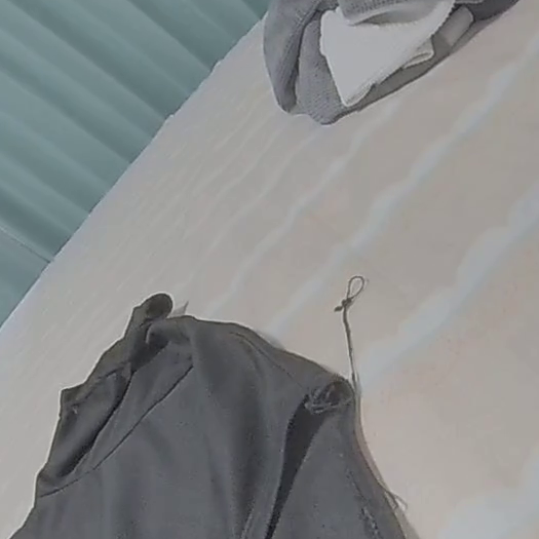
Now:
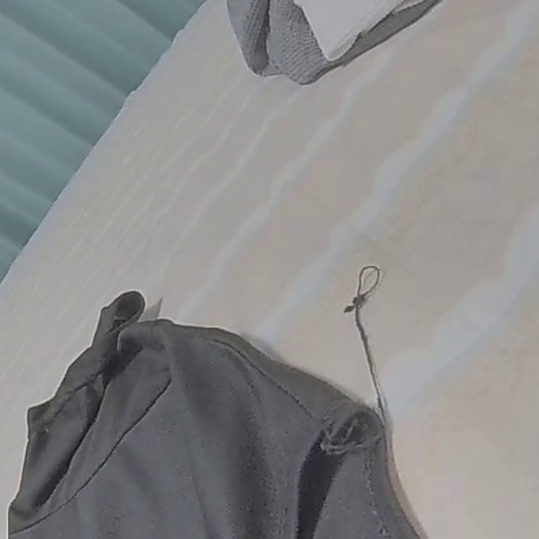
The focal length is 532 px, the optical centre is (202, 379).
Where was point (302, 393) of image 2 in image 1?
[295, 370]
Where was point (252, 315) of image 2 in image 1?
[263, 314]
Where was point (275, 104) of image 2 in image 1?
[298, 140]
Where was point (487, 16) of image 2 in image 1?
[475, 76]
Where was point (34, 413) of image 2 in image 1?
[67, 394]
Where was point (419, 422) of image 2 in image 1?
[381, 390]
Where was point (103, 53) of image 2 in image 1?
[142, 74]
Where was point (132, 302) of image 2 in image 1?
[162, 303]
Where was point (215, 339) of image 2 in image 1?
[231, 331]
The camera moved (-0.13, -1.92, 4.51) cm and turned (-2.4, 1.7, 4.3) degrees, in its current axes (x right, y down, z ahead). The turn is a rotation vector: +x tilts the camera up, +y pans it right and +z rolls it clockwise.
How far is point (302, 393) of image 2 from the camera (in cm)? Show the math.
In image 1: (295, 370)
Lens distortion: small
Corrected for the turn = (295, 370) rotated by (2.4, -1.7, -4.3) degrees = (277, 341)
Shift in y = 341 - 393 = -52 px
Pixels from centre = 341 - 379 = -38 px
Depth = (focal length * move down - pixels from centre * move ahead) / shift = (532 * (-1.92) - (-38) * 4.51) / (-52) = (-1021.44 - (-171.38)) / (-52) = -850.06 / (-52) = 16.3 cm
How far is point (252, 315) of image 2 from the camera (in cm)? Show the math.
In image 1: (263, 314)
Lens distortion: small
Corrected for the turn = (263, 314) rotated by (2.4, -1.7, -4.3) degrees = (242, 288)
Shift in y = 288 - 315 = -27 px
Pixels from centre = 288 - 379 = -91 px
Depth = (focal length * move down - pixels from centre * move ahead) / shift = (532 * (-1.92) - (-91) * 4.51) / (-27) = (-1021.44 - (-410.41)) / (-27) = -611.03 / (-27) = 22.6 cm
